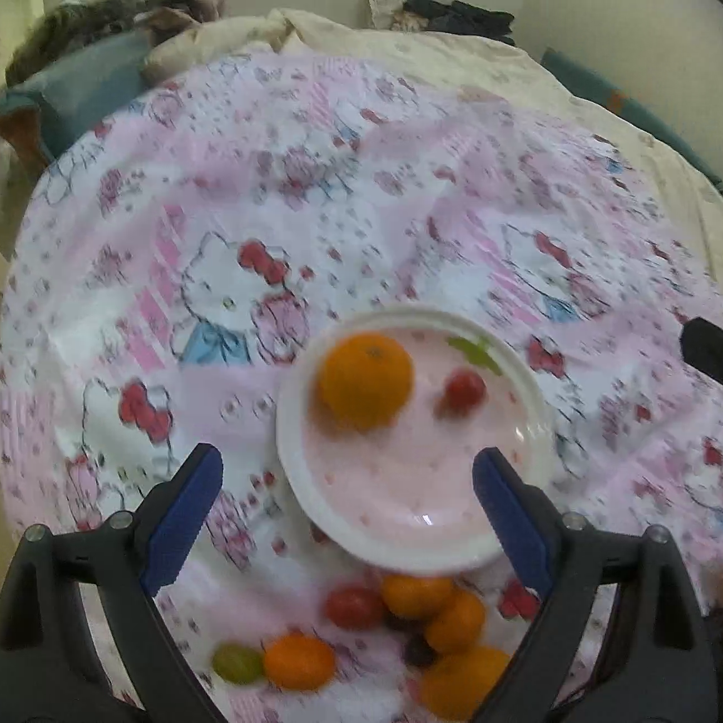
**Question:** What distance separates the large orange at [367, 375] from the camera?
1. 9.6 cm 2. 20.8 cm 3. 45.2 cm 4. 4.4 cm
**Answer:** 2

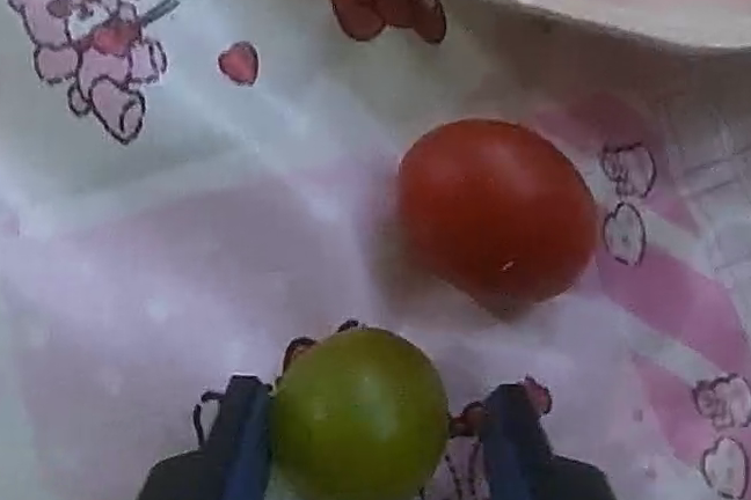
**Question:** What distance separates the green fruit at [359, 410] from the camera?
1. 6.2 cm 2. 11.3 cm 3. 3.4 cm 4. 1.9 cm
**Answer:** 2

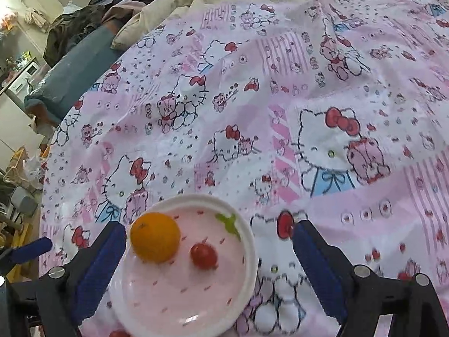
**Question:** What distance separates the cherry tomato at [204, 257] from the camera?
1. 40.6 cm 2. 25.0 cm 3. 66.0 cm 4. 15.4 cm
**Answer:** 2

